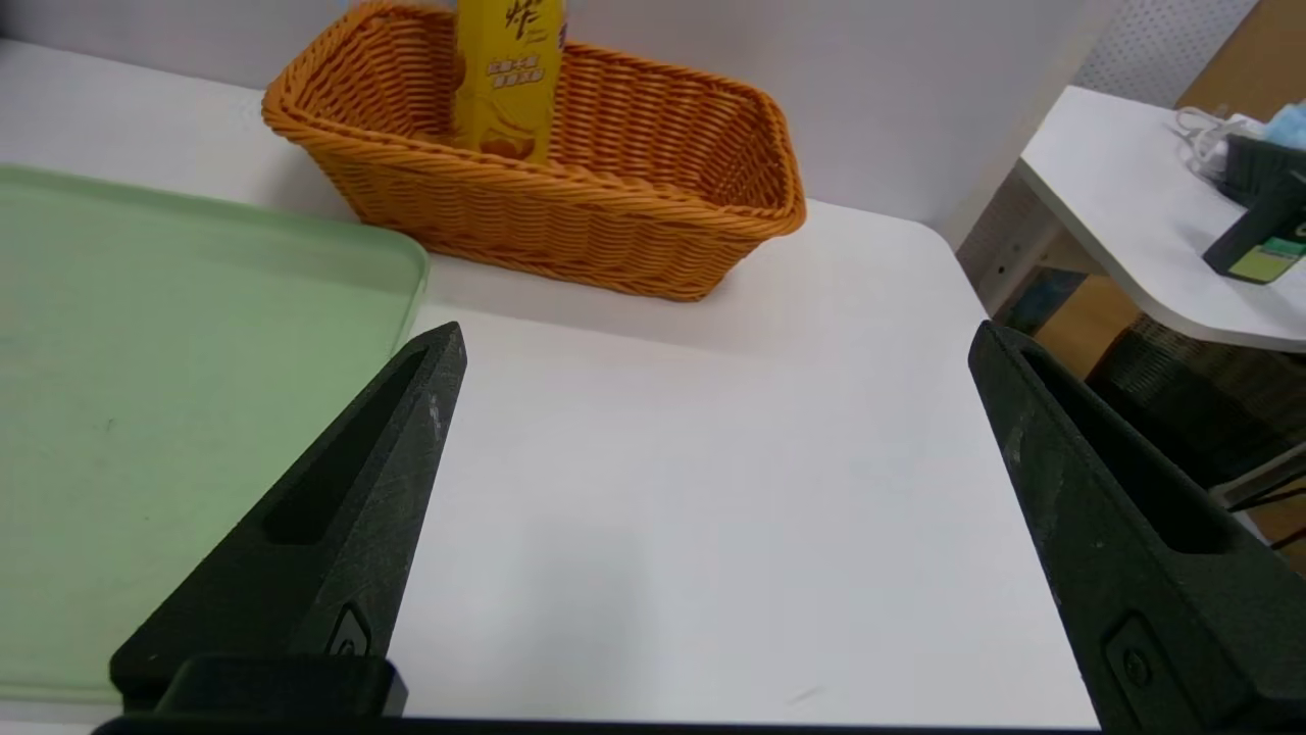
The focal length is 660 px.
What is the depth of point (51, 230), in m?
0.349
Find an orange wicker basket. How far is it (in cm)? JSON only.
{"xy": [650, 236], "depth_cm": 36.9}
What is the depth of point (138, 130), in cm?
43.1
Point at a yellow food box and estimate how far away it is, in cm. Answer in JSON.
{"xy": [510, 88], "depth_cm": 37.4}
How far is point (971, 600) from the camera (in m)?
0.318
